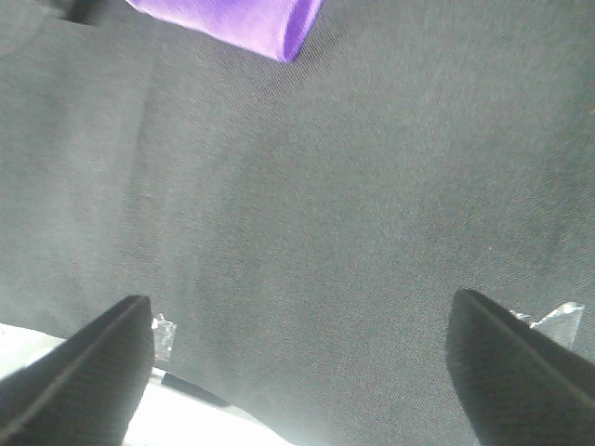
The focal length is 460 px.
The gripper tips — how far from the towel @ x=243, y=20?
Answer:
Approximately 27.3cm
